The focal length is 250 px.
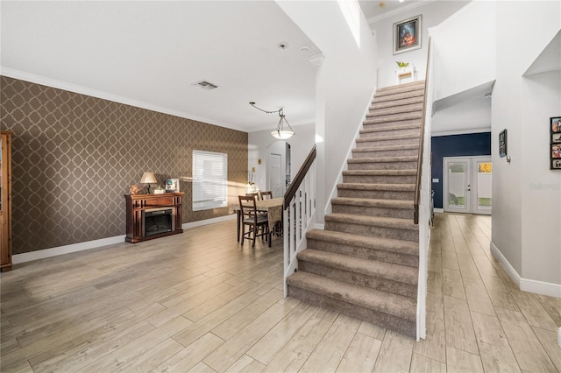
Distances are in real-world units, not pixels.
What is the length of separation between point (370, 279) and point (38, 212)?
4.92 m

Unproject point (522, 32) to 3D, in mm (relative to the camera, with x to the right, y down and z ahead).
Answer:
(2535, -1609, 2625)

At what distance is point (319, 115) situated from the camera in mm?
3223

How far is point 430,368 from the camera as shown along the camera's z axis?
162cm

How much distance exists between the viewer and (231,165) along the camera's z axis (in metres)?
7.46

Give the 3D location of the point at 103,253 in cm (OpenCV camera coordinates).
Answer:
(-294, 112, 418)

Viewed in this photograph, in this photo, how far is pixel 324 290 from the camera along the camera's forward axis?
92.4 inches

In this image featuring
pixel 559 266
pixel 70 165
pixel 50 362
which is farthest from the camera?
pixel 70 165

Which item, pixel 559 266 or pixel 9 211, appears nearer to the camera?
pixel 559 266

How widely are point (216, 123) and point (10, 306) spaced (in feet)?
17.8

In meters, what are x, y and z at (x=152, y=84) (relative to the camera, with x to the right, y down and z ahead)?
(-2.18, -1.74, 4.29)

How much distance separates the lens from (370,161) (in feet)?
12.1

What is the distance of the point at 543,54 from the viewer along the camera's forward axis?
2.30m

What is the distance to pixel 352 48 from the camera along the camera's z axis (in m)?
4.27

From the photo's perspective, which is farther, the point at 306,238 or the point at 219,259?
the point at 219,259

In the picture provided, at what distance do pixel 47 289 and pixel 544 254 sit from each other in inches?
213

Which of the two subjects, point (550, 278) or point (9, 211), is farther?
point (9, 211)

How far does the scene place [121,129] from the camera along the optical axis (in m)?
4.93

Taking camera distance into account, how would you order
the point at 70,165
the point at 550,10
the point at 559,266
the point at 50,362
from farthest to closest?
the point at 70,165 > the point at 559,266 > the point at 550,10 > the point at 50,362

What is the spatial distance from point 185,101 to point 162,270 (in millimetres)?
3433

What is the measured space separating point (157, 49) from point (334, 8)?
2.44 m

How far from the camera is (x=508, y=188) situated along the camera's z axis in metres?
3.13

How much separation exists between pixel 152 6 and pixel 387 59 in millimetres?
6214
